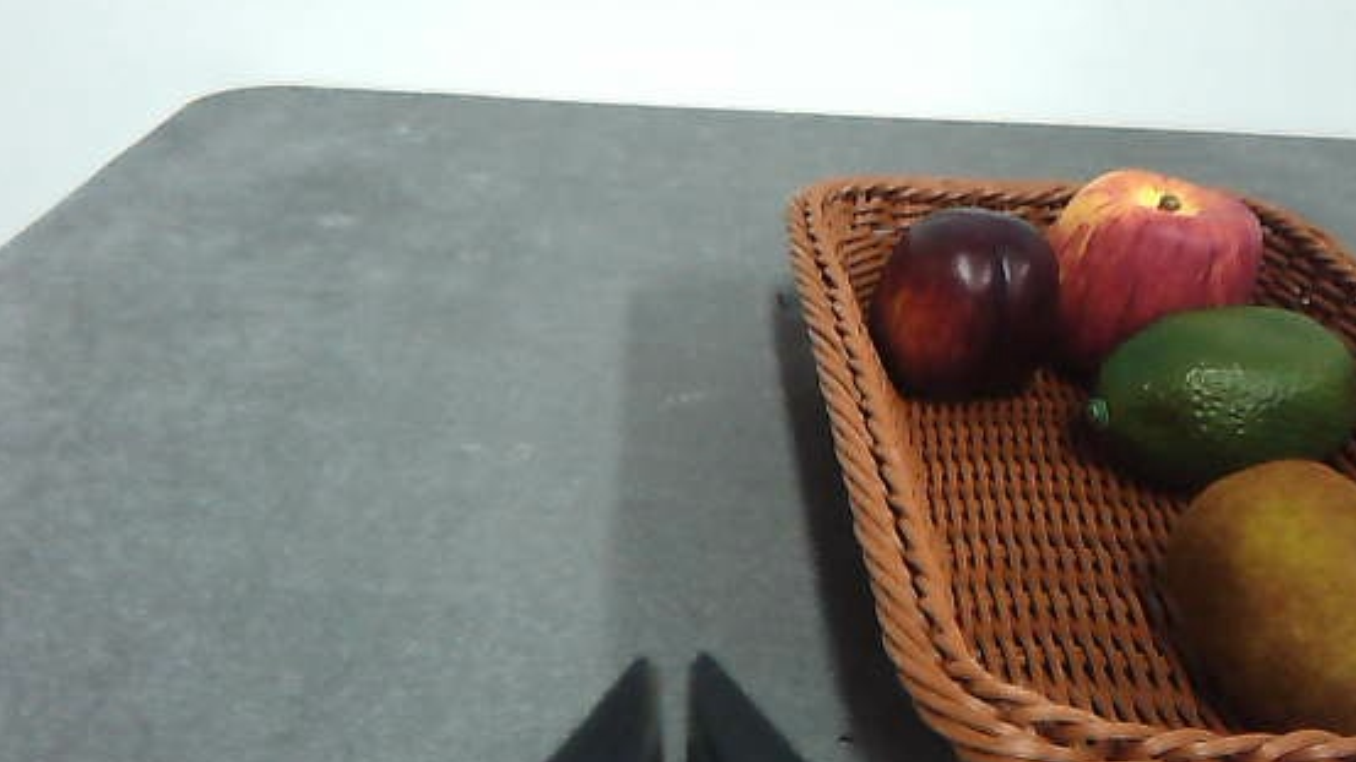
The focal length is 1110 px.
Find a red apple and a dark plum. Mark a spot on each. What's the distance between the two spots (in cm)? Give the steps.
Red apple: at (1153, 256), depth ≈ 36.6 cm
Dark plum: at (964, 300), depth ≈ 36.5 cm
Offset across the image ≈ 6.3 cm
Depth offset = 36.6 − 36.5 = 0.1 cm
Total distance = √(offset across the image² + depth offset²) = √(6.3² + 0.1²) = 6.3 cm
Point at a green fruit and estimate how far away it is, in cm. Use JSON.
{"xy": [1227, 390], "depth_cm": 32.6}
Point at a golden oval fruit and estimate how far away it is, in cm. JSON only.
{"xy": [1308, 594], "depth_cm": 24.9}
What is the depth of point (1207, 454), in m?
0.33
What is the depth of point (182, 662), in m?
0.28
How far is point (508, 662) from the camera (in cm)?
28.7
